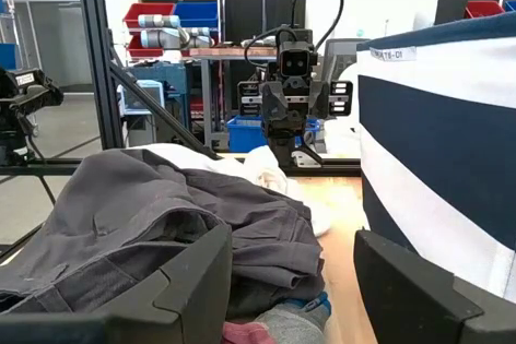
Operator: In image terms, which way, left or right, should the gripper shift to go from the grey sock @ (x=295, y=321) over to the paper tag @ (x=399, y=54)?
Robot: Right.
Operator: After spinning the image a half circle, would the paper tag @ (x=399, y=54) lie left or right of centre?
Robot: Left.
